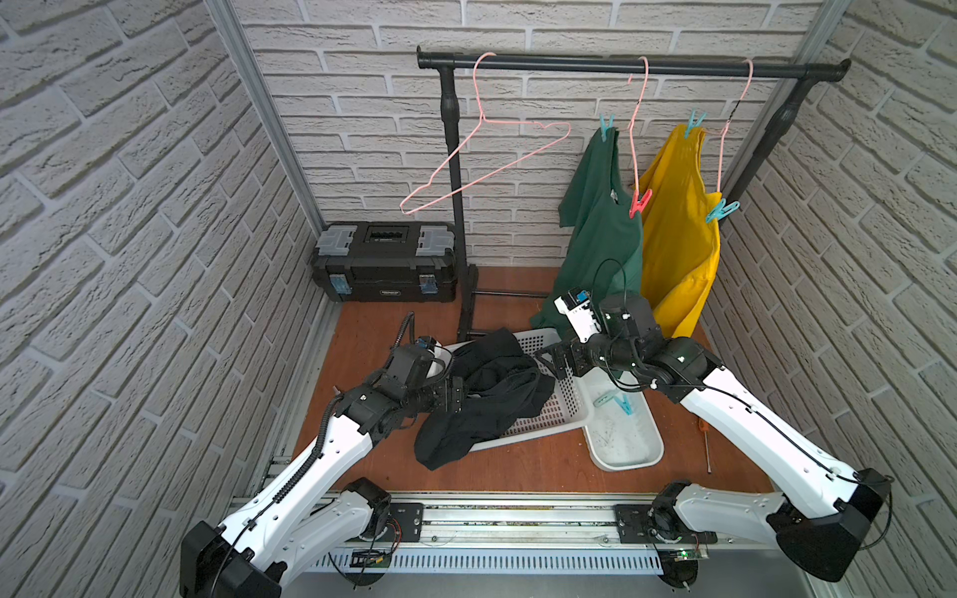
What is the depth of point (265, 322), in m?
0.88
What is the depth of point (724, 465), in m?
0.84
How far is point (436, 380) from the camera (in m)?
0.65
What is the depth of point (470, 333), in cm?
102.4
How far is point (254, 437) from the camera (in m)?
0.85
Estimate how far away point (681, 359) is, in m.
0.49
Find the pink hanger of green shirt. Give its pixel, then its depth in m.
(632, 143), 0.613 m
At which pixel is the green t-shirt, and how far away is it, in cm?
(599, 229), 72.9 cm
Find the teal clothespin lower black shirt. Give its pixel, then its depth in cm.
(622, 400), 93.3 cm
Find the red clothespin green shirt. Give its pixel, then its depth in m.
(639, 204), 0.572 m
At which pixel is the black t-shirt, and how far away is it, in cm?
(494, 373), 88.5 cm
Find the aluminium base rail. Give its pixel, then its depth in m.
(549, 535), 0.749 m
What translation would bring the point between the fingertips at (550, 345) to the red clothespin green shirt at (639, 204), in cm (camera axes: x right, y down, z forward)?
11.6, -24.0, -15.0
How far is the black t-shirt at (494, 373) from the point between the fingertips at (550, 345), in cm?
21.7
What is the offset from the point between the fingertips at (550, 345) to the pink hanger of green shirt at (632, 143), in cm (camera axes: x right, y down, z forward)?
12.1, -35.6, -10.9
